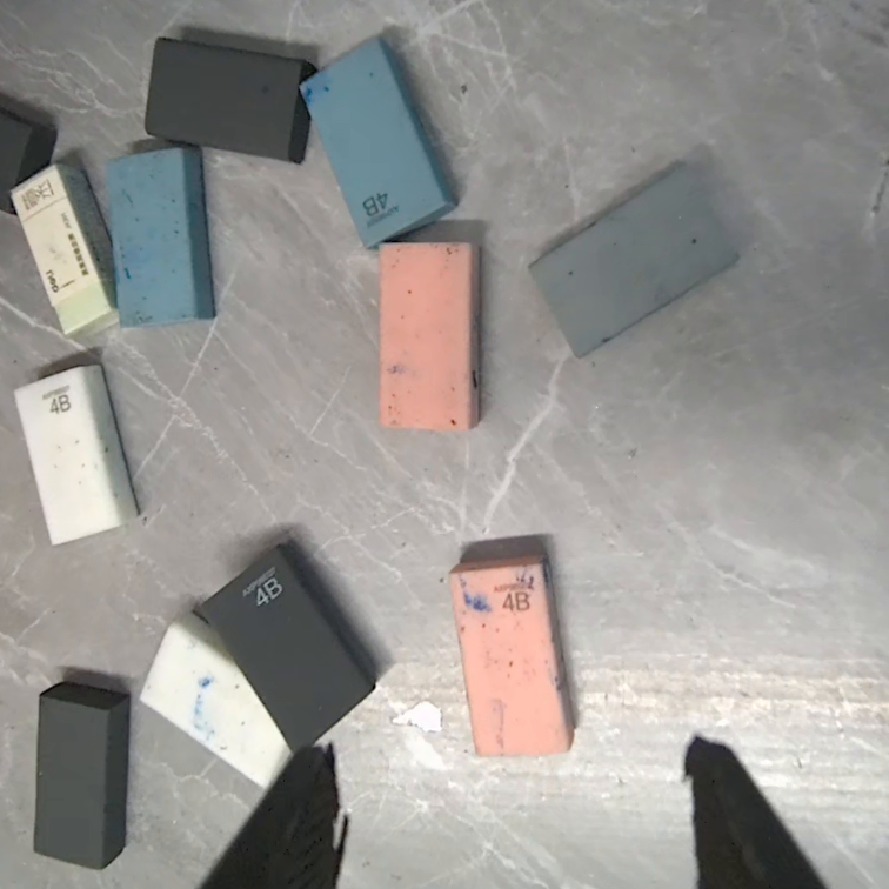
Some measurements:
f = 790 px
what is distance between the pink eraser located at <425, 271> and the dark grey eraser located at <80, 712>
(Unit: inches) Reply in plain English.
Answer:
Measured in 3D, the distance from the pink eraser located at <425, 271> to the dark grey eraser located at <80, 712> is 6.2 inches.
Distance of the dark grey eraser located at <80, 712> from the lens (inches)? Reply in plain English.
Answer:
The depth of the dark grey eraser located at <80, 712> is 9.0 inches.
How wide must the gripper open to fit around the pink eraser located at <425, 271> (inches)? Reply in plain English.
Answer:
Side to side, the width of the pink eraser located at <425, 271> is about 1.0 inches.
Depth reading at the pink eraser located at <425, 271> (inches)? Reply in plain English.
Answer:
The distance between the lens and the pink eraser located at <425, 271> is 7.9 inches.
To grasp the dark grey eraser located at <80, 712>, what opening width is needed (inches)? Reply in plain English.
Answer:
In reality, the dark grey eraser located at <80, 712> is 1.1 inches wide.
